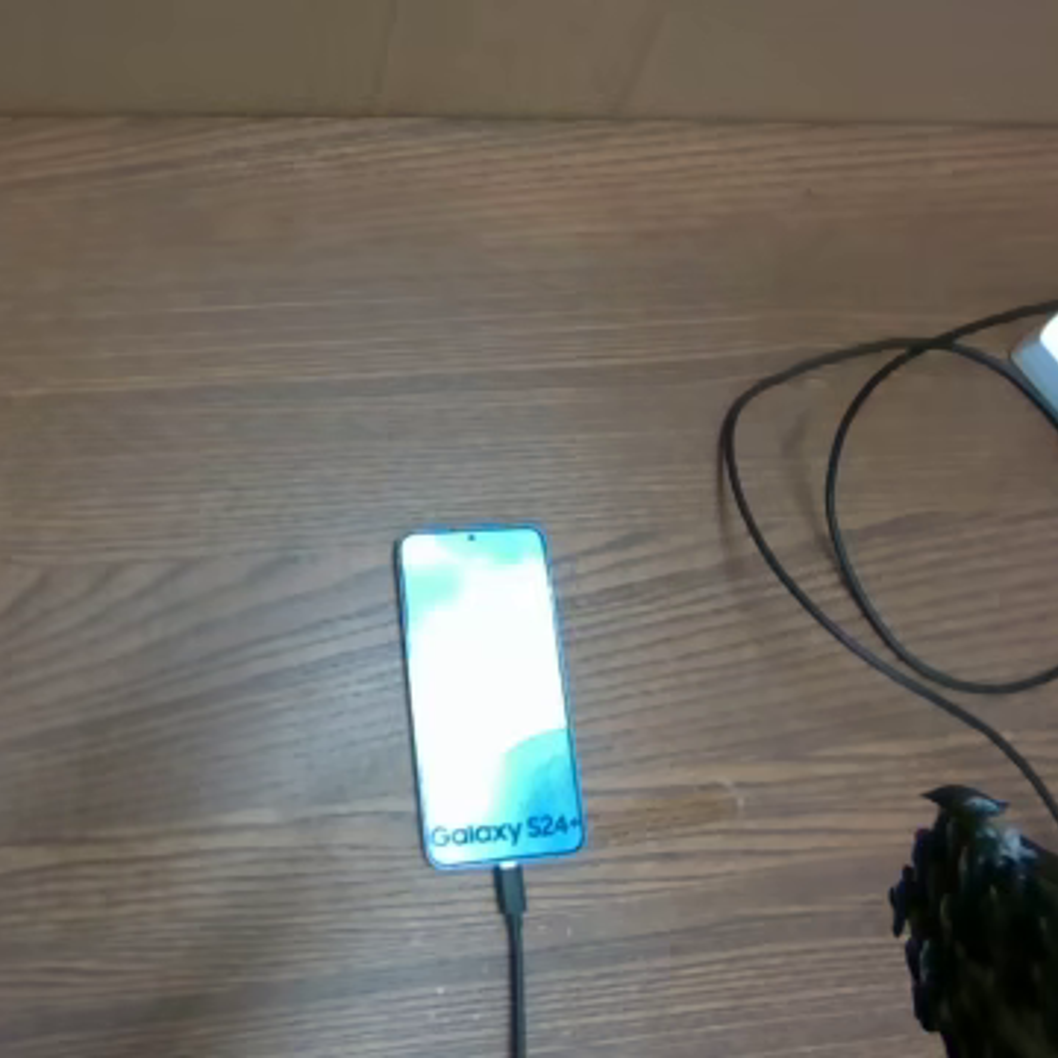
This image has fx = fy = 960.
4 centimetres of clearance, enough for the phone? No
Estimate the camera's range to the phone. 45.3 centimetres
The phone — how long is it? 15.6 centimetres
